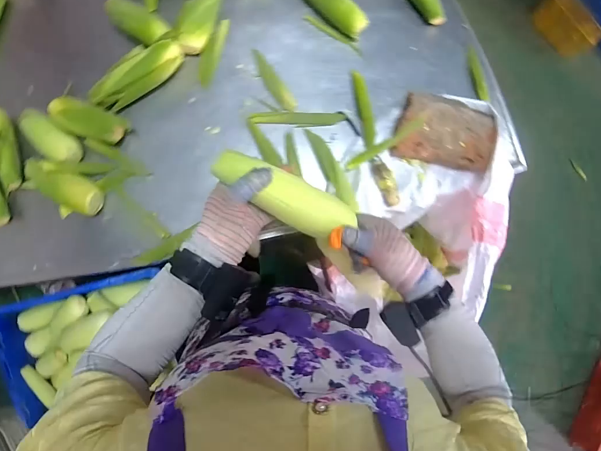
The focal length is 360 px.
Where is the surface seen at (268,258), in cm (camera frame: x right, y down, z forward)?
(-12.1, 12.5, 135.2)

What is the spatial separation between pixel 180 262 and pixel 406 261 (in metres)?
0.28

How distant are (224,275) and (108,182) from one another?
382 millimetres

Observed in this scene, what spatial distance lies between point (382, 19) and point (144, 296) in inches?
28.19

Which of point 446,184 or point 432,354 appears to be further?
point 446,184

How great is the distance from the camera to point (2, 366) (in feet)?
2.19

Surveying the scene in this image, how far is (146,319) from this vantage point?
378mm

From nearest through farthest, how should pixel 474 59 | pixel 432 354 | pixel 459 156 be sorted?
pixel 432 354 → pixel 459 156 → pixel 474 59

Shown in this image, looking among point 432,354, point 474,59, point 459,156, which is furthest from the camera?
point 474,59

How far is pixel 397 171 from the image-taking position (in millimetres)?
638

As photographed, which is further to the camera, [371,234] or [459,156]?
[459,156]

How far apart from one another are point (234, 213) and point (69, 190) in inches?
14.60

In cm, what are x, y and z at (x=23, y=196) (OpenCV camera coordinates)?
(-59.7, -4.7, 60.1)

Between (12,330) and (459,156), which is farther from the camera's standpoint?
(12,330)

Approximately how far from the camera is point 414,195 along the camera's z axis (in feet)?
2.11

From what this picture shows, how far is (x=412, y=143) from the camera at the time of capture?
60.6 centimetres

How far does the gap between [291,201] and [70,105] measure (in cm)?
51.8

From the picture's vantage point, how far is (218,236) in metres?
0.41

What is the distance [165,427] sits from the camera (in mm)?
216

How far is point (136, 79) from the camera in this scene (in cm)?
58.3

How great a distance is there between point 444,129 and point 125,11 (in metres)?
0.72

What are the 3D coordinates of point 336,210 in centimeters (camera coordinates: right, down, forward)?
(4.6, -1.9, 45.3)

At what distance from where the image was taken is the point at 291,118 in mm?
648
